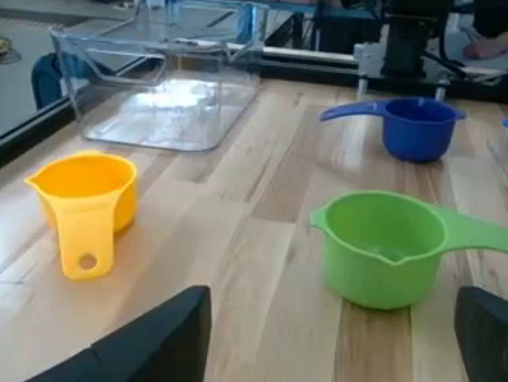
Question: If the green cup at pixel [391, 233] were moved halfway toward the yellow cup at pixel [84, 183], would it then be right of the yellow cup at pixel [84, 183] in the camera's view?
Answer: yes

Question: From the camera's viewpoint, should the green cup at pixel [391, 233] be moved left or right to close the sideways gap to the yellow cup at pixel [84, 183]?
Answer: left

